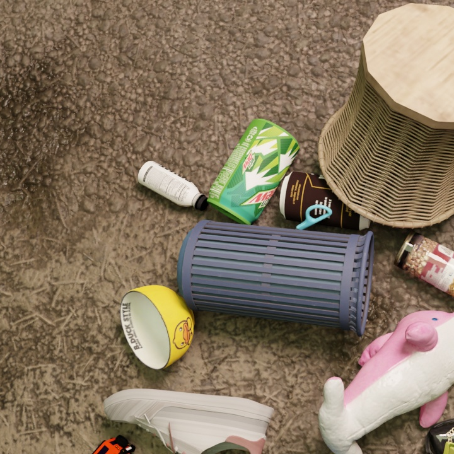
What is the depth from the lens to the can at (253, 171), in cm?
85.6
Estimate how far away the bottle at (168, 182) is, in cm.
89.1
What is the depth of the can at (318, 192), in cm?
83.6
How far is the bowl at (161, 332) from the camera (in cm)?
82.1
